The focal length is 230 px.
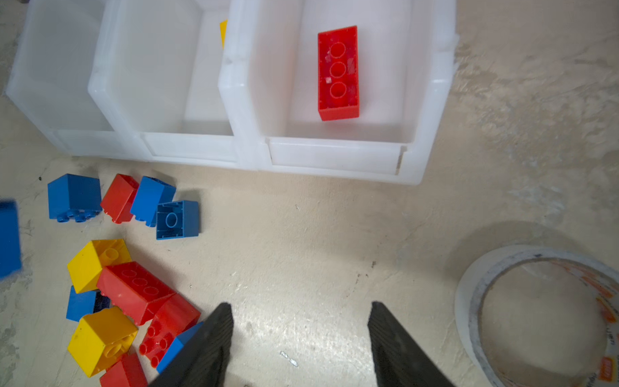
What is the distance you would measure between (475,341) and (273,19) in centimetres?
23.9

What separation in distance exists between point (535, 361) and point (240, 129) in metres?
0.243

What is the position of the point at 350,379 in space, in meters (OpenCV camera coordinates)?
(0.031, 0.134, 0.179)

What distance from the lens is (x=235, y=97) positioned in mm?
143

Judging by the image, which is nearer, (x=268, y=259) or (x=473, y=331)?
(x=473, y=331)

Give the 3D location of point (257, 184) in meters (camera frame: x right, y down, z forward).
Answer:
(-0.050, -0.008, 0.216)

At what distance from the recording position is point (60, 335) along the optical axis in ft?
0.835

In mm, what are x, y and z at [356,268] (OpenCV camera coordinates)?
(38, 57, 187)

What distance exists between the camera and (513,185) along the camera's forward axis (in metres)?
0.168

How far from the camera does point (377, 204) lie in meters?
0.189

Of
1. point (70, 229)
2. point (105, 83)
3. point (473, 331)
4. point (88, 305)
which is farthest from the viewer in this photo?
point (70, 229)

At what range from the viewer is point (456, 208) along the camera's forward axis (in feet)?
0.575

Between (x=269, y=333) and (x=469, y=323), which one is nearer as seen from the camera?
(x=469, y=323)

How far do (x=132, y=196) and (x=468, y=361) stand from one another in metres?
0.325

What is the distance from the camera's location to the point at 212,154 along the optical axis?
0.614ft

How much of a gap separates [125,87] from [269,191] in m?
0.143

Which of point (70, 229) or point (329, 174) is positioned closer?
point (329, 174)

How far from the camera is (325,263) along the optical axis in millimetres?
193

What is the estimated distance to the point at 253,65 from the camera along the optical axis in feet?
0.468

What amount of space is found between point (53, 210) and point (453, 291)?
39.1cm

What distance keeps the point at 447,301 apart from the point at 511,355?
0.148 ft

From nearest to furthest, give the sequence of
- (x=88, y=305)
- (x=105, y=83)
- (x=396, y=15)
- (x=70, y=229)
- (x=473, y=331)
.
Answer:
(x=473, y=331) → (x=105, y=83) → (x=396, y=15) → (x=88, y=305) → (x=70, y=229)

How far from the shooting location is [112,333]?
0.211 m
